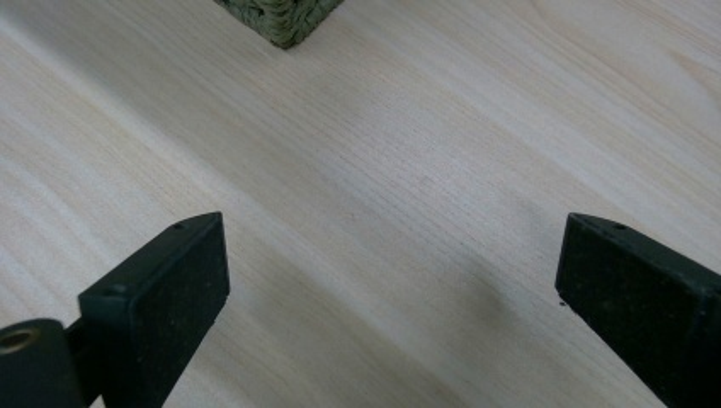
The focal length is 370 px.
Query: Estimate the distance from the camera to the surface at (x=560, y=286).
Result: 93 millimetres or so.
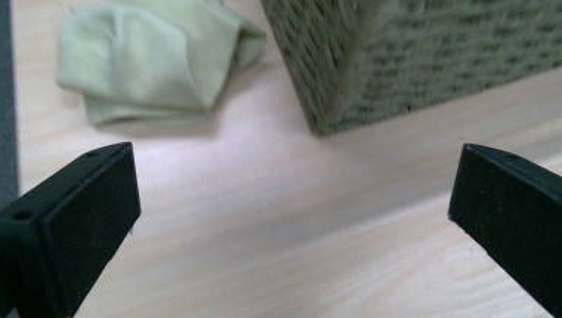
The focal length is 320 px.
Query: Estimate the distance from the camera to the surface at (x=262, y=74).
Result: 206 millimetres or so.
